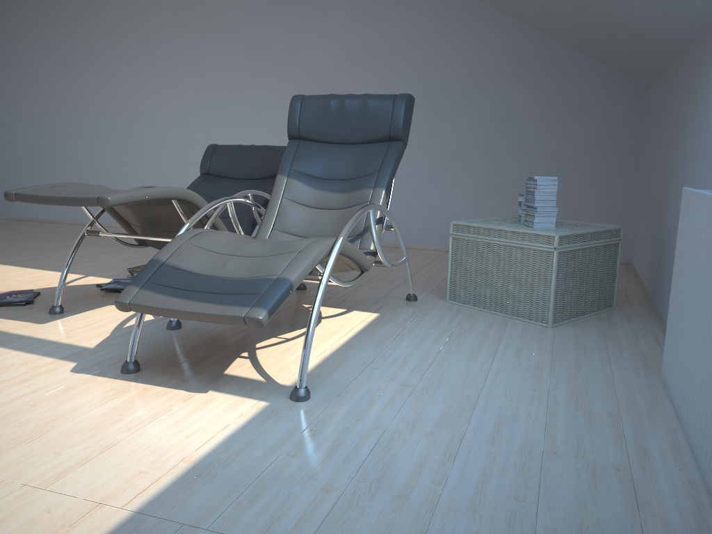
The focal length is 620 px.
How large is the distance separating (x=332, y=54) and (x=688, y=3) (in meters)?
3.84

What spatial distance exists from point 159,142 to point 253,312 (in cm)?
525

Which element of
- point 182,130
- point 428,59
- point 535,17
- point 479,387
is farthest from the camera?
point 182,130

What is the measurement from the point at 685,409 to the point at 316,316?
1.33m

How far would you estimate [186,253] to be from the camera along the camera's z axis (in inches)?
99.8

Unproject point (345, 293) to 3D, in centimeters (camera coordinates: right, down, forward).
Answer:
(-7, 18, 404)

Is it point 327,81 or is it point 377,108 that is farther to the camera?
point 327,81

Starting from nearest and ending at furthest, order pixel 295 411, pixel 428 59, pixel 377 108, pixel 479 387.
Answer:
pixel 295 411 < pixel 479 387 < pixel 377 108 < pixel 428 59

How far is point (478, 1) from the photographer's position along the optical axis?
5489 millimetres

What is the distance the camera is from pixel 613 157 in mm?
5335

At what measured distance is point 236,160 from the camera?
450cm

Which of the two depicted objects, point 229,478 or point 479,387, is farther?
point 479,387

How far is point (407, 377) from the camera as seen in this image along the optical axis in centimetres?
253

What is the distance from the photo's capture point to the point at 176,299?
227cm

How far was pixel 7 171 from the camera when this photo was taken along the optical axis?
24.8ft

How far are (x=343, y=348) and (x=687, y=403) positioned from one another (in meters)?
1.44

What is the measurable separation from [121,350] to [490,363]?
166 centimetres

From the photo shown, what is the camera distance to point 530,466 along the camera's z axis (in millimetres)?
1829

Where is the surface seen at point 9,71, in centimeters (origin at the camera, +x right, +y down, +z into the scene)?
(-411, -232, 732)

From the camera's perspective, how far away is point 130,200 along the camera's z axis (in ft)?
9.36

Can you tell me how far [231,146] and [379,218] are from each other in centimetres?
182

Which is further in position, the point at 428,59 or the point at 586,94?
the point at 428,59

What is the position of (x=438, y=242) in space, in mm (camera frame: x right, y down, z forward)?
(797, -239, 5962)
